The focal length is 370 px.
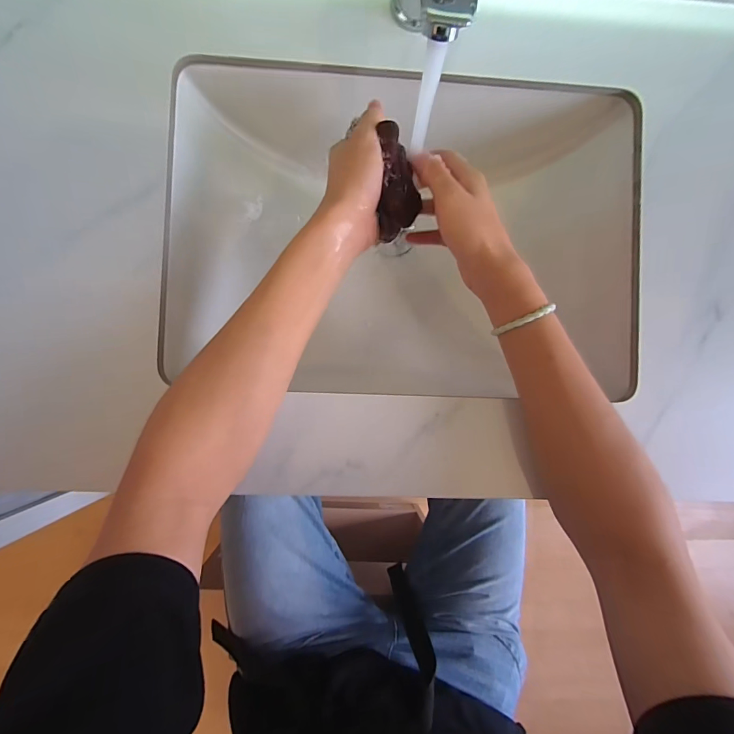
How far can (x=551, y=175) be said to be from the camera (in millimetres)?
459

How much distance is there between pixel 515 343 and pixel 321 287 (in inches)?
6.66

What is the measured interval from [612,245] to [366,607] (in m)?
0.602

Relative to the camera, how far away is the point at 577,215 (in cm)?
43.7

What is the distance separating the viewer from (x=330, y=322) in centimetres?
44.7

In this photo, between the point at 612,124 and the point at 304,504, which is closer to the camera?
the point at 612,124

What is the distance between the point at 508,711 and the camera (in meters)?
0.513

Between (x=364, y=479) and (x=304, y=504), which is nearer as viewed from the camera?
(x=364, y=479)

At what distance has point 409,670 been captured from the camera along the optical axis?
477 mm

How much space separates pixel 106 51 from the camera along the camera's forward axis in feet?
1.074

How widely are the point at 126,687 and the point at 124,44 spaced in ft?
1.722

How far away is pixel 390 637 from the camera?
0.540m

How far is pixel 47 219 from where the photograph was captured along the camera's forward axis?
1.090ft

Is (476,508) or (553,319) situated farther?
(476,508)

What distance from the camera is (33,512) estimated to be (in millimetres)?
494

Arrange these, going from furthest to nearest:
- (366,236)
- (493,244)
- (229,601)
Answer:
(229,601) > (366,236) > (493,244)

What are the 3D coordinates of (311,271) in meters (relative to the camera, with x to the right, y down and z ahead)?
(-0.045, -0.078, 0.305)

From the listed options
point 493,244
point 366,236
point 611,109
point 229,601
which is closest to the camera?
point 493,244

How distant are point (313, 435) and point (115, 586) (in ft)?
0.580

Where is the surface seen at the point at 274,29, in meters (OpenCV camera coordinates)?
(-0.086, -0.314, 0.348)

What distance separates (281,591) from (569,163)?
2.225 feet

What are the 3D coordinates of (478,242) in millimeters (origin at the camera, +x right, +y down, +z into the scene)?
(91, -101, 304)

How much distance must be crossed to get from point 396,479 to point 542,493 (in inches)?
5.22
